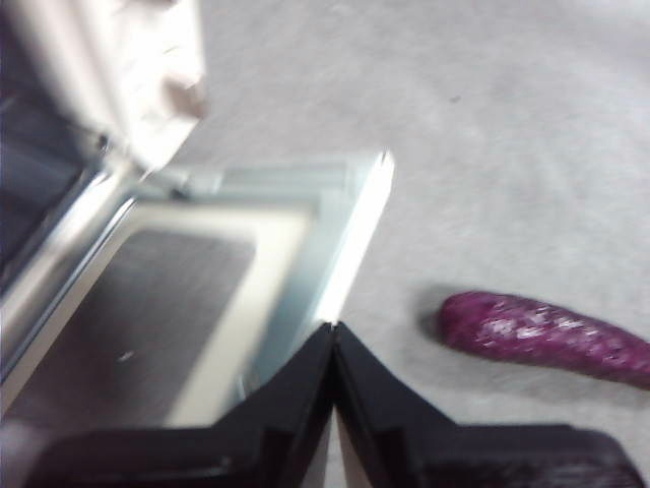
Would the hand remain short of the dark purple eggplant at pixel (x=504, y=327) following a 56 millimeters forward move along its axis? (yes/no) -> Yes
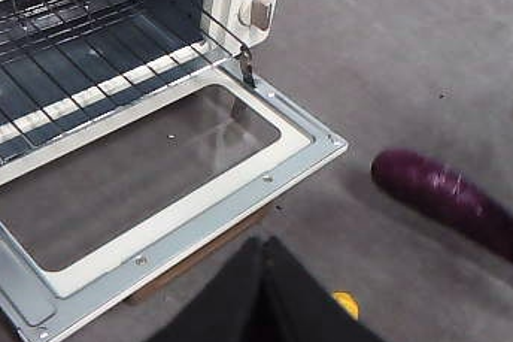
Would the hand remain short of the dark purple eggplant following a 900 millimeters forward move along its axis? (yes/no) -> No
